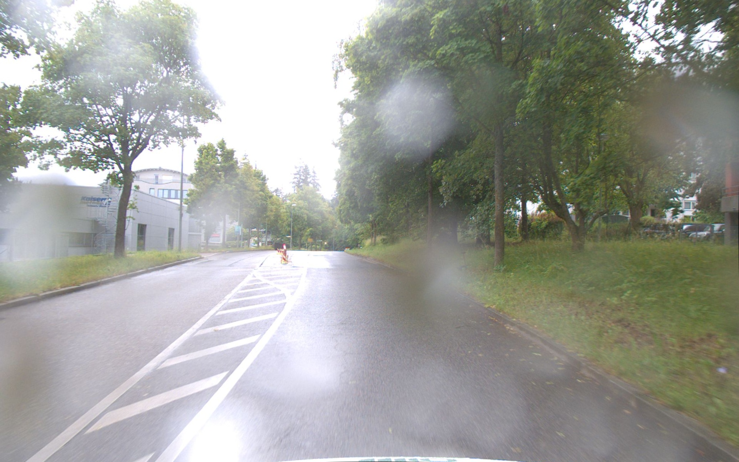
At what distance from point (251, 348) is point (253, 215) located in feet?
218

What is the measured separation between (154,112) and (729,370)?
25370 millimetres

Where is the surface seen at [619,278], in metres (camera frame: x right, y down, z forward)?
(4.45, 0.90, 11.33)

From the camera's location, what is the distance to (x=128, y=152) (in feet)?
77.9

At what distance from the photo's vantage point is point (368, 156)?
93.1ft

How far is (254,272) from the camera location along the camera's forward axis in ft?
69.8

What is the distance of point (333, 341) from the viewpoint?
8324mm

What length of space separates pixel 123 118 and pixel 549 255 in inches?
665

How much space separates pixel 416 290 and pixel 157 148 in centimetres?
1626

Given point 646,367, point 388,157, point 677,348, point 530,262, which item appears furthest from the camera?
point 388,157

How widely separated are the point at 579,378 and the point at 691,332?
2.01 m

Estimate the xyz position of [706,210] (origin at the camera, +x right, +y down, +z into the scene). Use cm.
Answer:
(3160, -154, 5931)

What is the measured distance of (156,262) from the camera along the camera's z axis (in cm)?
2352

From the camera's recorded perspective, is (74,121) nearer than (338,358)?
No

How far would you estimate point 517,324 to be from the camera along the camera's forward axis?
9.82m

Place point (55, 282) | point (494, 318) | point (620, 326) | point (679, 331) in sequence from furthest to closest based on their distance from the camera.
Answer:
1. point (55, 282)
2. point (494, 318)
3. point (620, 326)
4. point (679, 331)

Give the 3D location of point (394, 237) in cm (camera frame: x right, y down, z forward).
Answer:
(146, 78, 4862)

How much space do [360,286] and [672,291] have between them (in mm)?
7759

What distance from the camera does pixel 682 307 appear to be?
935cm

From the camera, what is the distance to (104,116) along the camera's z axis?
78.6 feet

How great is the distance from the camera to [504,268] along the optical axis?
1726 cm

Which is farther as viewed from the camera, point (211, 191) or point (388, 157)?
point (211, 191)

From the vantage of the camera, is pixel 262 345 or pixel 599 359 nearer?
pixel 599 359
